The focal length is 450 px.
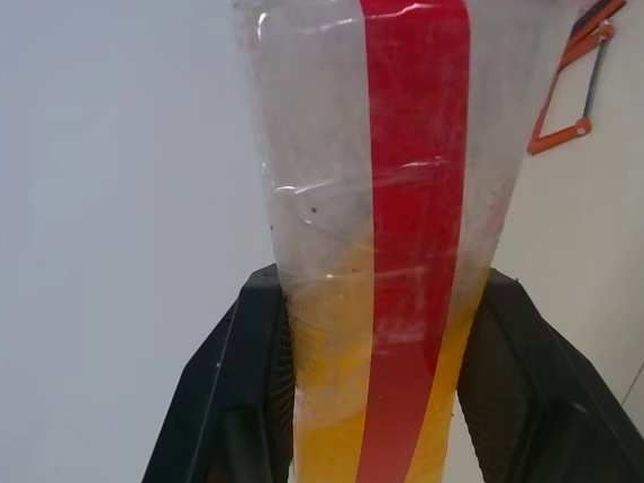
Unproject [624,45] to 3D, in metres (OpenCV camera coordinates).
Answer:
(0.308, -0.200, 0.434)

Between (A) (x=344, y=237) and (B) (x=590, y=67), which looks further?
(B) (x=590, y=67)

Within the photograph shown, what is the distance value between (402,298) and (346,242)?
12 millimetres

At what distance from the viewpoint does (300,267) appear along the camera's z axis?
7.1cm

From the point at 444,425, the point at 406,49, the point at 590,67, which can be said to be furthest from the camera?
the point at 590,67

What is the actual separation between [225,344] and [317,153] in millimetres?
31

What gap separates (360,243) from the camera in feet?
0.213

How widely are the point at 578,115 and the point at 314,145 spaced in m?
0.446

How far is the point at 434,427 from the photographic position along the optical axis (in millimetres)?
84

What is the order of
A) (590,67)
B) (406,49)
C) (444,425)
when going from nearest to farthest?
(406,49) < (444,425) < (590,67)

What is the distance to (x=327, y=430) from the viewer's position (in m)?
0.084

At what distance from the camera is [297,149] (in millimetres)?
65

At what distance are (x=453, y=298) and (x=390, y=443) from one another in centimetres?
3.5

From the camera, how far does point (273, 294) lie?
7.3 cm

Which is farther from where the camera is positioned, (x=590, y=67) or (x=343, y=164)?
(x=590, y=67)

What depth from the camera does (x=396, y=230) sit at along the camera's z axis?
2.47 inches

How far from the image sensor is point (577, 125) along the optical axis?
39.5 cm

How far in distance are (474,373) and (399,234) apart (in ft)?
0.096

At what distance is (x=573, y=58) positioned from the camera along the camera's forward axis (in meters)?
0.487

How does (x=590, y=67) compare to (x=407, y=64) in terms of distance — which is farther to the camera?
(x=590, y=67)

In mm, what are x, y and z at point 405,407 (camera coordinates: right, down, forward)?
(15, 30, 80)

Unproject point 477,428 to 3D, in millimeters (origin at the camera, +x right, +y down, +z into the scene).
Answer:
(26, 31, 73)

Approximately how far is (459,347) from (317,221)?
0.033 metres
